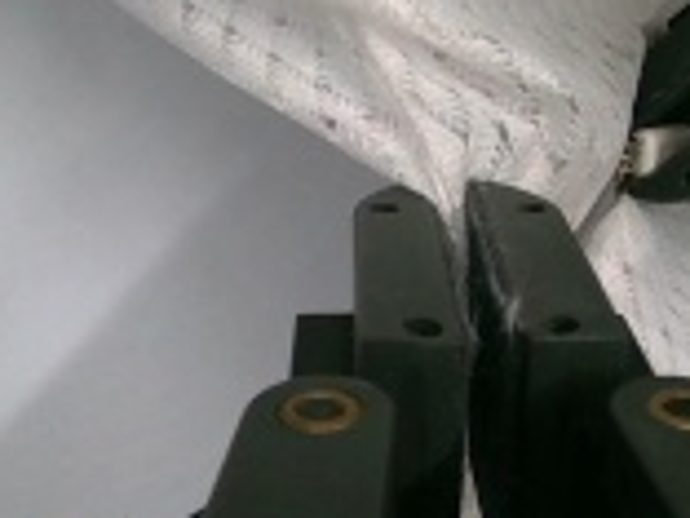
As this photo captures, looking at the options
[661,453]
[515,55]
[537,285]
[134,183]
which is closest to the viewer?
[661,453]

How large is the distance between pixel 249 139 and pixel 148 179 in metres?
0.018

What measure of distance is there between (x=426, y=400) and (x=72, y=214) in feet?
0.272

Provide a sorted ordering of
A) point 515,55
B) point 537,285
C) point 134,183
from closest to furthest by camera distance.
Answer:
point 537,285 < point 515,55 < point 134,183

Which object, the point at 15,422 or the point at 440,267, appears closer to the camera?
the point at 440,267

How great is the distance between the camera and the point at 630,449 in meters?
0.068

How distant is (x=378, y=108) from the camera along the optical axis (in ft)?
0.418

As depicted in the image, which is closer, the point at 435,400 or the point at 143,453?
the point at 435,400

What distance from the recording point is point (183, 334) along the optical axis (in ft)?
0.474

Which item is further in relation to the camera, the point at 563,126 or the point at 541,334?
the point at 563,126

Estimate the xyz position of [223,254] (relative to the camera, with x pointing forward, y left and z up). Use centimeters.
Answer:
(15.1, 1.9, 0.1)

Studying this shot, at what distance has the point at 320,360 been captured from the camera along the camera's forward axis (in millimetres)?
90

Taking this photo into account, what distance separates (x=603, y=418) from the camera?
75 mm

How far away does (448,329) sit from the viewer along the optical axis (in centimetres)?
8.3

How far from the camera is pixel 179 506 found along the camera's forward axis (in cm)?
13.5

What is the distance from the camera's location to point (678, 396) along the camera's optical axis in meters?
0.073

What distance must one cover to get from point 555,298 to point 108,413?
0.249ft

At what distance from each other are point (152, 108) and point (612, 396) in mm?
103

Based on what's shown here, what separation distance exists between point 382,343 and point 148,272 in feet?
0.242

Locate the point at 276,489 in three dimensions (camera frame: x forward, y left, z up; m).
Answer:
(0.065, 0.005, -0.015)

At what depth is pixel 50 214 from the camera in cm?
14.5

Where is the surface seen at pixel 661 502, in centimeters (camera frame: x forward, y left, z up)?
(6.3, -2.1, -1.6)
